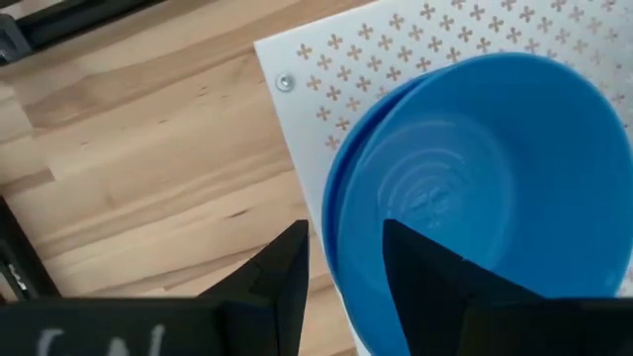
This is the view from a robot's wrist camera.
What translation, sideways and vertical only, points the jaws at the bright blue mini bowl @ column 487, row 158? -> right: 2.9 in, up: 0.4 in
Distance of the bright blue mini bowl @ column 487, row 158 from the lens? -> 6.3 in
